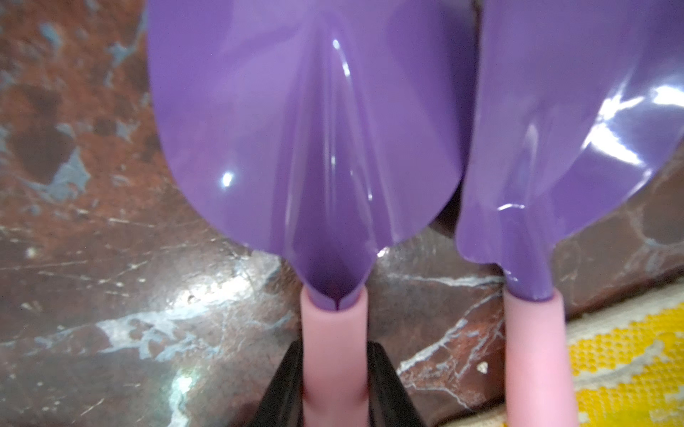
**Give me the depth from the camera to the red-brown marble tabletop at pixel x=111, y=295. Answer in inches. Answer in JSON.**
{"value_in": 3.4}

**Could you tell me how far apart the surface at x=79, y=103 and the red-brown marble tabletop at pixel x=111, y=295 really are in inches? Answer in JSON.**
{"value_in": 2.3}

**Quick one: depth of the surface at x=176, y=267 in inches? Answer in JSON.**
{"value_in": 3.3}

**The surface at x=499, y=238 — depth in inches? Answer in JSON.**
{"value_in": 3.2}

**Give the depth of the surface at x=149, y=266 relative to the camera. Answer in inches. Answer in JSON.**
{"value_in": 3.3}

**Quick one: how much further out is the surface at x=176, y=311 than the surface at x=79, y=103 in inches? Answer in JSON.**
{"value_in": 1.0}

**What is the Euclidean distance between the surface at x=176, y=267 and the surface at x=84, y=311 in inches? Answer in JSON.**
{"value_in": 1.5}

